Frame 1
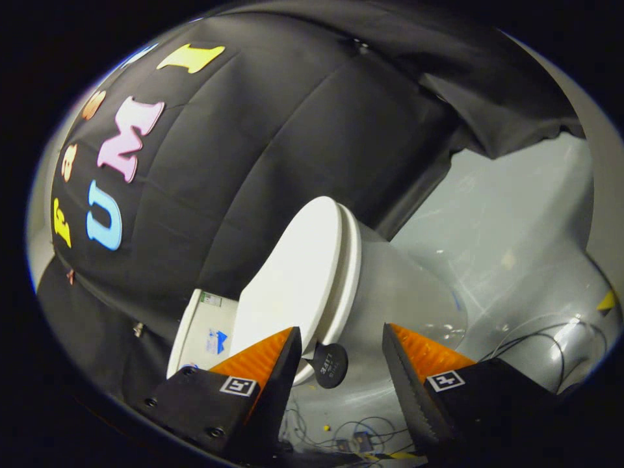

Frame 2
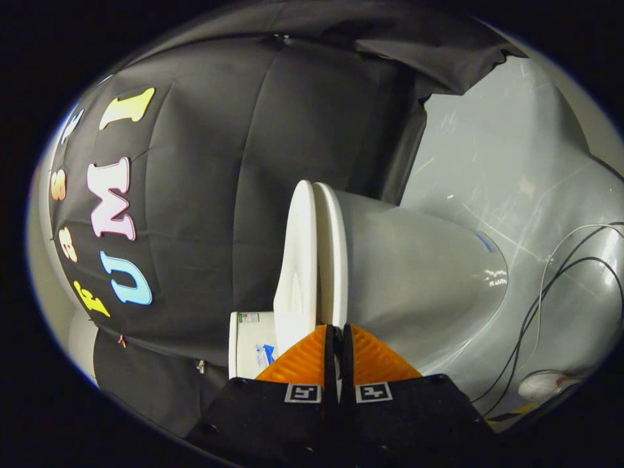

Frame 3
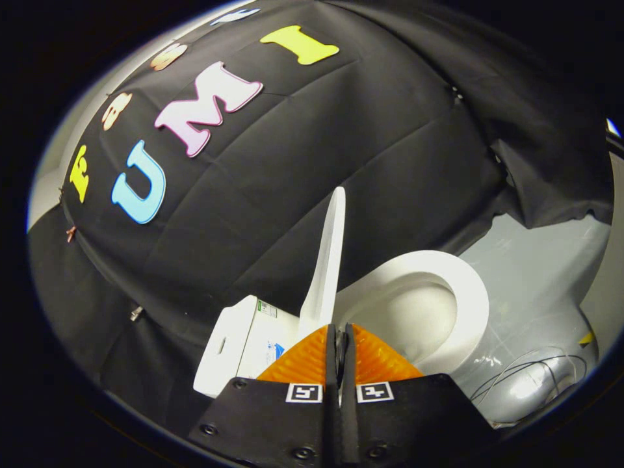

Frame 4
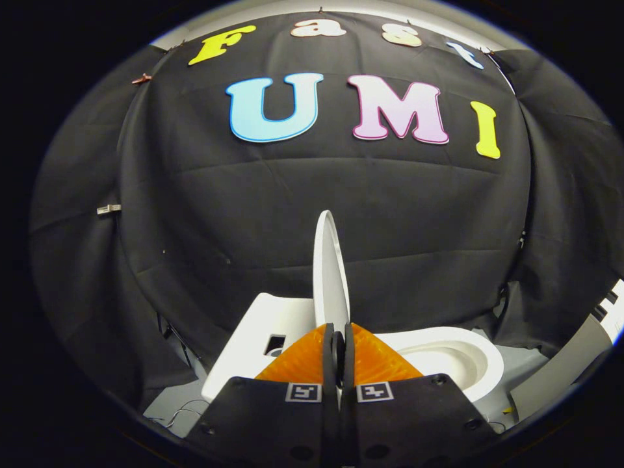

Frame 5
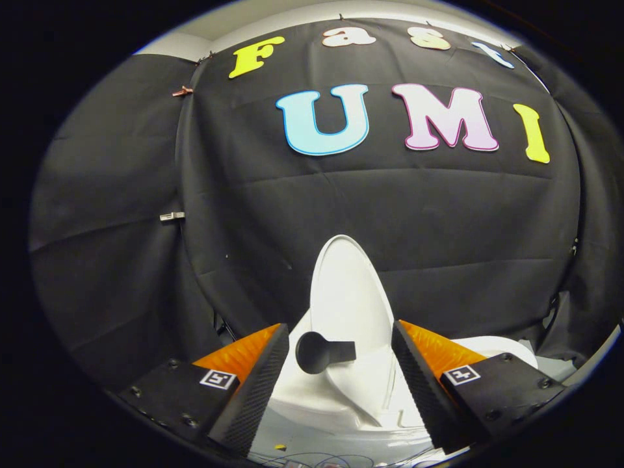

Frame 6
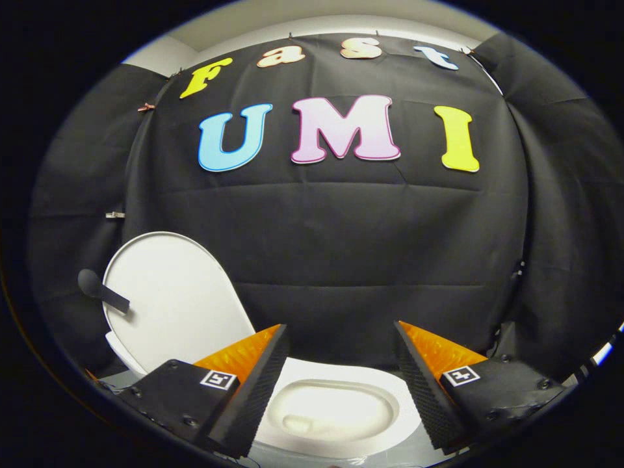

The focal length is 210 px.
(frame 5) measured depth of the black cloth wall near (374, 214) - 675 millimeters
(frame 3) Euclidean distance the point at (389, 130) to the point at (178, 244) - 918 millimeters
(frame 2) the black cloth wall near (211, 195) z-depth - 660 millimeters
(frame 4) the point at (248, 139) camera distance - 599 millimeters
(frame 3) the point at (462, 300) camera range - 295 millimeters
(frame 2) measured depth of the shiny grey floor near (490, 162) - 371 millimeters
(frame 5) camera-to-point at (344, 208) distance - 692 millimeters
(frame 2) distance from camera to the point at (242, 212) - 708 millimeters
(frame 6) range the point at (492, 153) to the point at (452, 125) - 207 millimeters
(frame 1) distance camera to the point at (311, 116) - 585 millimeters
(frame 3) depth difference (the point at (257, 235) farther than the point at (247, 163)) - 98 millimeters
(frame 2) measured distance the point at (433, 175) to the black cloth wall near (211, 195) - 732 millimeters
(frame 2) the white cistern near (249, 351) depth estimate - 468 millimeters
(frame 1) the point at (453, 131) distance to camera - 638 millimeters
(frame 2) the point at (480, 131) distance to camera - 387 millimeters
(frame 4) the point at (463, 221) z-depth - 692 millimeters
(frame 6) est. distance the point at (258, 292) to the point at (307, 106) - 798 millimeters
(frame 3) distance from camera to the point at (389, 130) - 606 millimeters
